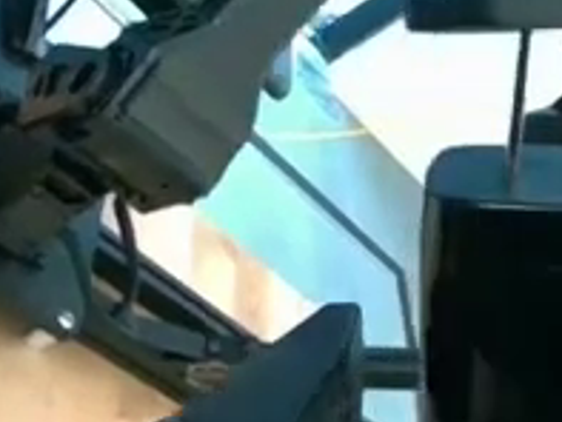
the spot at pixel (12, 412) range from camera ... 49.4 cm
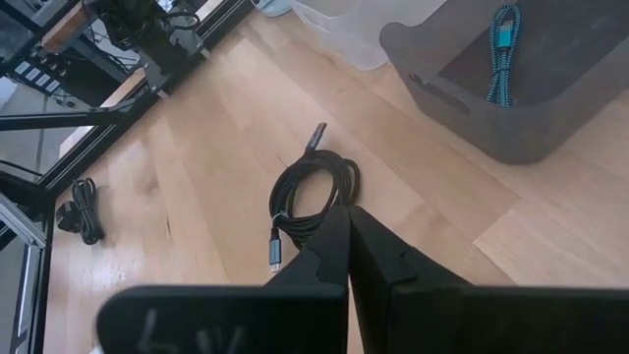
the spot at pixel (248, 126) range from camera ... 41.3 cm
